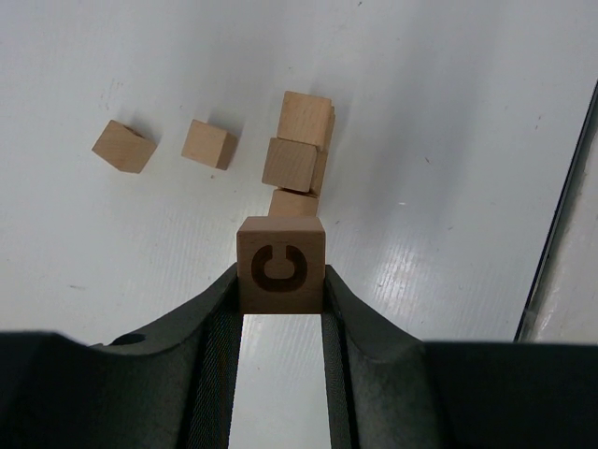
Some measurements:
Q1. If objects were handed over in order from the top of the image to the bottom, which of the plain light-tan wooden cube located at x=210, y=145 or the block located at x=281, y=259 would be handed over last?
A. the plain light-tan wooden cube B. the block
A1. B

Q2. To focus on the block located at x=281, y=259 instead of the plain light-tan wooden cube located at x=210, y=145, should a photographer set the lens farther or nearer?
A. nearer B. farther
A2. A

